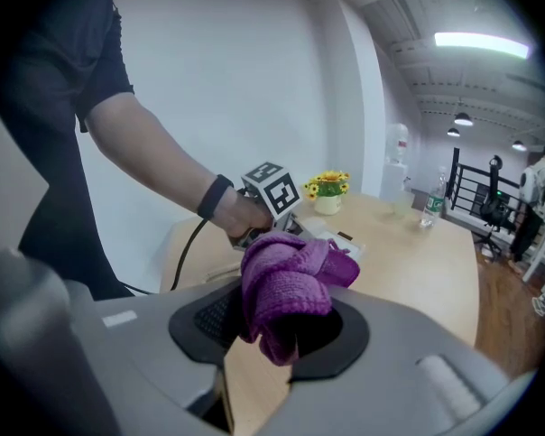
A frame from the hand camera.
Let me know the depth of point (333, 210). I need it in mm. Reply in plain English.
Seen from the camera, point (333, 210) lies at a depth of 535 mm.

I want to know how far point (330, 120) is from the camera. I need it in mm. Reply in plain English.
Point (330, 120) has a depth from the camera of 929 mm.

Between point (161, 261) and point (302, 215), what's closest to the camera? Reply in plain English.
Comparing point (161, 261) and point (302, 215), the smaller distance from the camera belongs to point (302, 215).

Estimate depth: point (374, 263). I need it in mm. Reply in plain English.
Measured from the camera, point (374, 263) is 301 mm away.

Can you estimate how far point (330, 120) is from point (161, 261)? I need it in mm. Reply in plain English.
Measured in 3D, the distance from point (161, 261) to point (330, 120) is 1594 mm.

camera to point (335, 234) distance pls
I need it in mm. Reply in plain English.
Point (335, 234) is at a depth of 319 mm.

